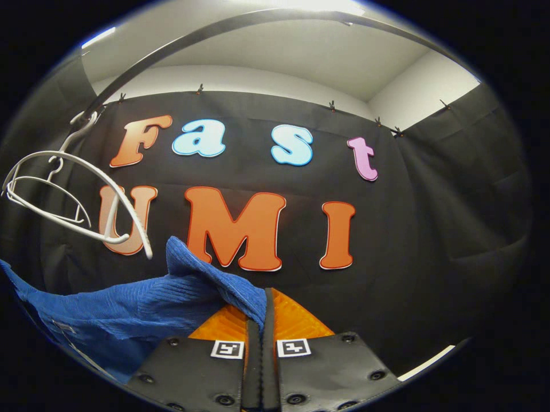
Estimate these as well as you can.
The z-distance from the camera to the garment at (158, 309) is 0.111m.
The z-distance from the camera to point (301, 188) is 0.711m.
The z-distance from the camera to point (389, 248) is 0.739m.
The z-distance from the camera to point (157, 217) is 0.587m.
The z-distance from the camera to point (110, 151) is 0.592m.
